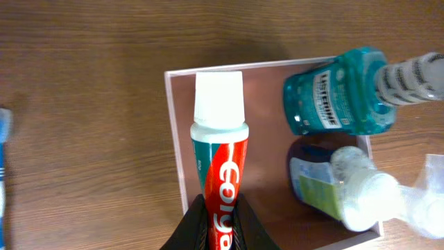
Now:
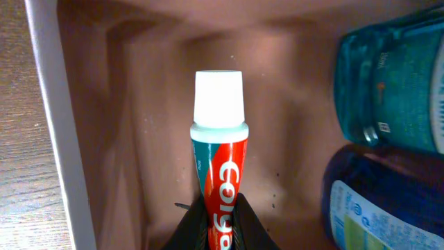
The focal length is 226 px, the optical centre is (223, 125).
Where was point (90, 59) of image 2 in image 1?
[153, 102]
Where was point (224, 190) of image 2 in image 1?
moved
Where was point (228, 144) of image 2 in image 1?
moved
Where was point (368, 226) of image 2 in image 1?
[307, 174]
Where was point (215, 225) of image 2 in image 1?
moved
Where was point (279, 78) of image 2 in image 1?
[252, 104]
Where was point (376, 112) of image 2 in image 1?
[301, 115]
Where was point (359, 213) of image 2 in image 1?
[303, 169]
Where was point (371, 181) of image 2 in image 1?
[307, 153]
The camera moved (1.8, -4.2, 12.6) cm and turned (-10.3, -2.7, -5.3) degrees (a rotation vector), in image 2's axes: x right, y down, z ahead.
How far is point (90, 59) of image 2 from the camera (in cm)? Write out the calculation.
Same point in image 1: (153, 102)
Lens distortion: small
With the camera's turn undone = (153, 102) rotated by (10.3, 2.7, 5.3) degrees = (166, 54)
Disparity in x = 166 - 90 = 76 px
Pixels from centre = 166 - 223 = -57 px
Depth = (focal length · move right - pixels from centre · move ahead) / disparity = (226 · 1.8 - (-57) · 12.6) / 76 = (406.8 - (-718.2)) / 76 = 1125 / 76 = 14.8 cm
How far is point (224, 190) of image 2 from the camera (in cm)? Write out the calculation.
Same point in image 1: it moved, so can't triangulate
Depth ≈ 7.8 cm
